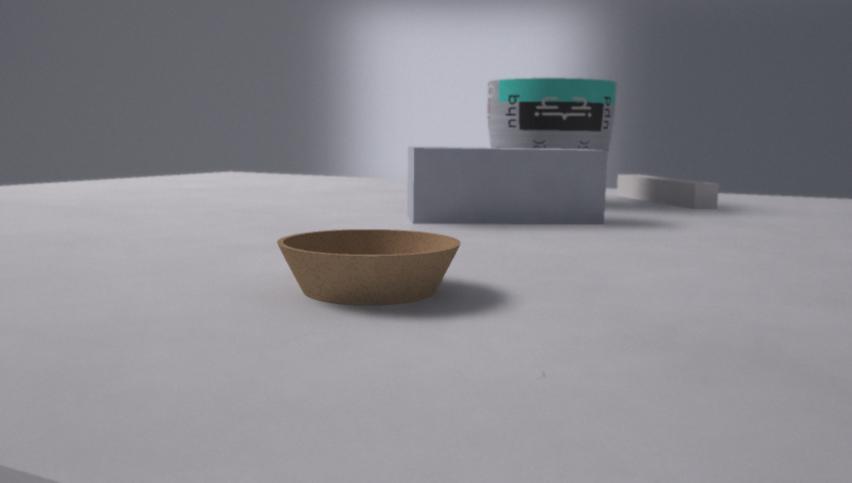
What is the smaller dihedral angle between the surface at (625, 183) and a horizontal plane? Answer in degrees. 90
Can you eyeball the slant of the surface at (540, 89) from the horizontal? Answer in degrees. 90
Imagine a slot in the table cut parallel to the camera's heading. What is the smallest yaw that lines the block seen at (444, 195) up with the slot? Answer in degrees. 84
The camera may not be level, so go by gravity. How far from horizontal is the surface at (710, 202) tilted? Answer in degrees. 90
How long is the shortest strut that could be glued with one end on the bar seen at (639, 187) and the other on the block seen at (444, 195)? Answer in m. 0.113
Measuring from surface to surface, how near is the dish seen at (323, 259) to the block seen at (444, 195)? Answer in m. 0.157
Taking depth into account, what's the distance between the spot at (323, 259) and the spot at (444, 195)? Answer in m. 0.220
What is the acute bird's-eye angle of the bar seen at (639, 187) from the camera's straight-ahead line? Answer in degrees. 13
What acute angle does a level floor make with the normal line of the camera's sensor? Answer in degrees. 8
